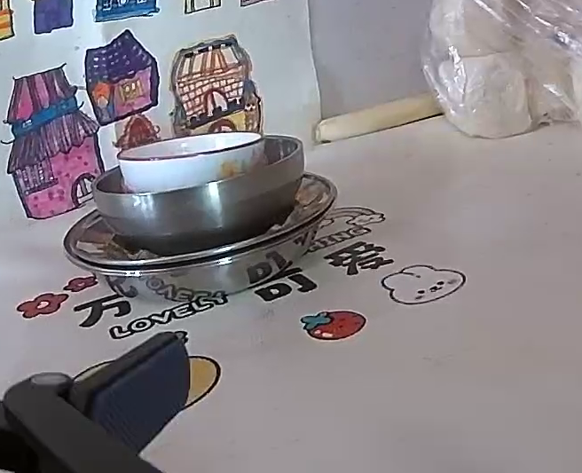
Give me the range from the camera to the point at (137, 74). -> 49.6 centimetres
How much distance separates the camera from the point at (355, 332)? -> 28.4 centimetres
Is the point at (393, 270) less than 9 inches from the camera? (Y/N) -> N
